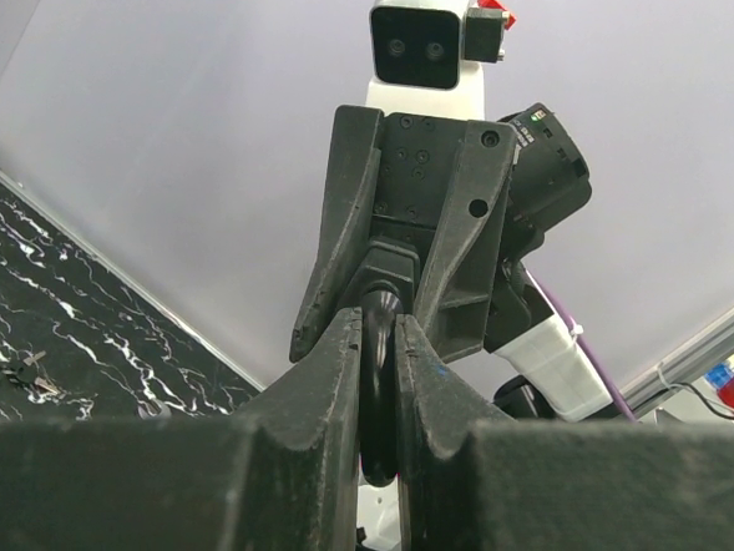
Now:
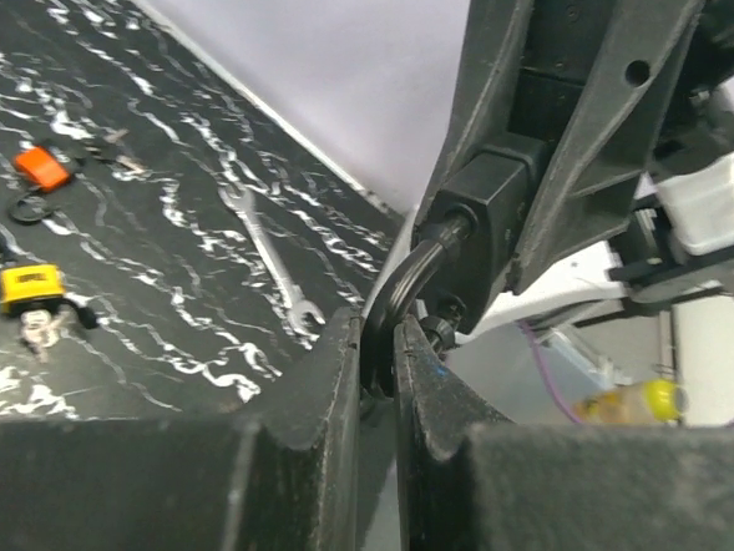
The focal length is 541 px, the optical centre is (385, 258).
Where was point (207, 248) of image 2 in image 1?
hidden
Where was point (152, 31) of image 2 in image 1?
[81, 260]
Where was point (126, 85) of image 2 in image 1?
[50, 309]
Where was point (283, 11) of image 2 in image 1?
[208, 243]
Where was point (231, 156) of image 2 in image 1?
[150, 374]
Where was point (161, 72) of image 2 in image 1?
[86, 297]
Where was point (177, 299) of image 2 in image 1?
hidden
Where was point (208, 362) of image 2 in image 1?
out of view
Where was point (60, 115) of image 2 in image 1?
out of view
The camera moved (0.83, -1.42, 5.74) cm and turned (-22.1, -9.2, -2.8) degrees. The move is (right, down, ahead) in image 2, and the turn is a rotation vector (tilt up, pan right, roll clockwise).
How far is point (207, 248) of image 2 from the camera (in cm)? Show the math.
Match in image 1: hidden, so can't triangulate
Estimated depth ≈ 64.5 cm
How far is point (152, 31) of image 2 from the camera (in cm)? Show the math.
Match in image 1: (81, 260)
Lens distortion: small
Without the rotation = (81, 260) rotated by (22.1, 9.2, 2.8) degrees = (174, 35)
Disparity in x = 174 - 152 = 22 px
Pixels from centre = 174 - 385 = -211 px
Depth = (focal length · move right - pixels from centre · move ahead) / disparity = (541 · 0.83 - (-211) · 5.74) / 22 = (449.03 - (-1211.14)) / 22 = 1660.17 / 22 = 75.5 cm
